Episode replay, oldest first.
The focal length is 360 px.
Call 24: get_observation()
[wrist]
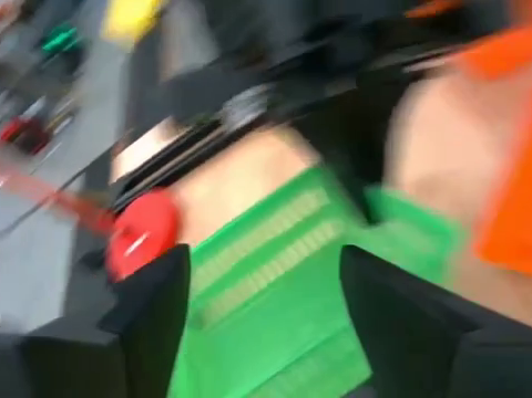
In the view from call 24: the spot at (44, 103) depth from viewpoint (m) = 3.439
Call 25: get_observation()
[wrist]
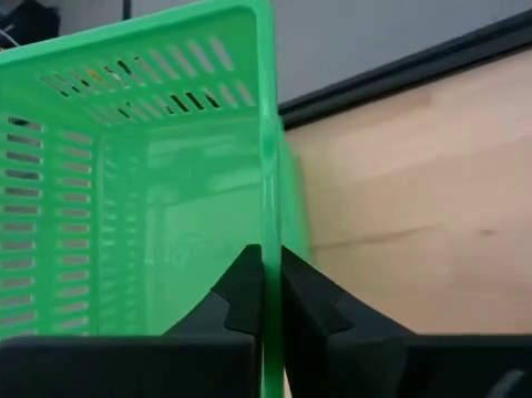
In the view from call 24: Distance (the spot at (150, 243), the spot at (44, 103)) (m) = 3.724
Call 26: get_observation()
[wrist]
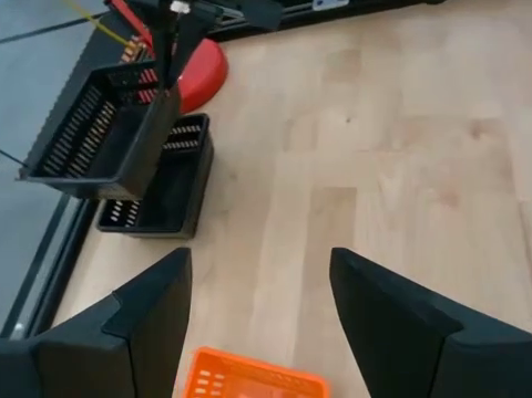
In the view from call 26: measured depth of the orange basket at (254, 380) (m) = 0.324
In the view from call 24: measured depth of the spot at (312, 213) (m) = 0.253
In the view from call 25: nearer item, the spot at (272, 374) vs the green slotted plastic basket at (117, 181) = spot at (272, 374)
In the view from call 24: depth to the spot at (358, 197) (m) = 0.185
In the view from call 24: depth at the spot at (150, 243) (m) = 0.520
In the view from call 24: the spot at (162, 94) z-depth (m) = 0.140
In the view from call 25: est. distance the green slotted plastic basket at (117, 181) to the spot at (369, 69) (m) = 0.240
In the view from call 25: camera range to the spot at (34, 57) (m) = 0.128
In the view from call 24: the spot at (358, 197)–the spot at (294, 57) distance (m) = 0.075
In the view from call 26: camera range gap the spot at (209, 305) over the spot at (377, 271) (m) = 0.287
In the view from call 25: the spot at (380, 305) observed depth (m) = 0.289
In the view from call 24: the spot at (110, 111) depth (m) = 2.800
